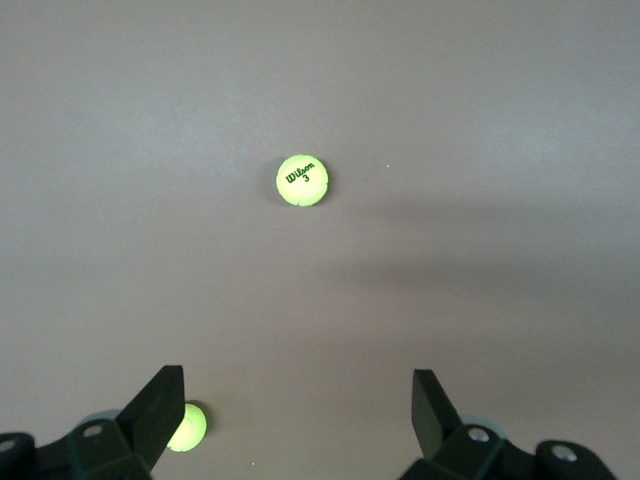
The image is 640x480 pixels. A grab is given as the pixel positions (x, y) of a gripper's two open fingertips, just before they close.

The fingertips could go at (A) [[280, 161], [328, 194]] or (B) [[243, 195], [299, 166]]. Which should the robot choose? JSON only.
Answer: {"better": "A", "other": "finger_hits_object"}

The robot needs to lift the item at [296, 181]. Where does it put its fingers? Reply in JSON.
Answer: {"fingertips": [[289, 149], [316, 210]]}

